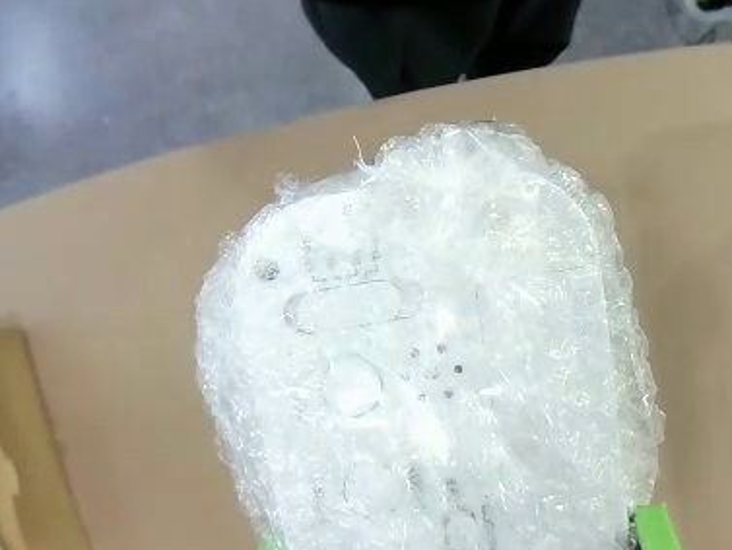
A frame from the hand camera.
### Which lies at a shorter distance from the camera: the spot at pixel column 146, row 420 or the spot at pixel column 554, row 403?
The spot at pixel column 554, row 403

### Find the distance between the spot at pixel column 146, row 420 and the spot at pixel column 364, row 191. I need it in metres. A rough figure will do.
0.48 m

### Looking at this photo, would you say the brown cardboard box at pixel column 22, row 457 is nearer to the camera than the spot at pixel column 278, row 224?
No

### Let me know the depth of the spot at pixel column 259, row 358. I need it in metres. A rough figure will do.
0.12 m

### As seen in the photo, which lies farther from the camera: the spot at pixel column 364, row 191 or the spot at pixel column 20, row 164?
The spot at pixel column 20, row 164

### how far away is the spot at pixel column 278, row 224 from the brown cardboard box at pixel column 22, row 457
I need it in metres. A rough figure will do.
0.49 m

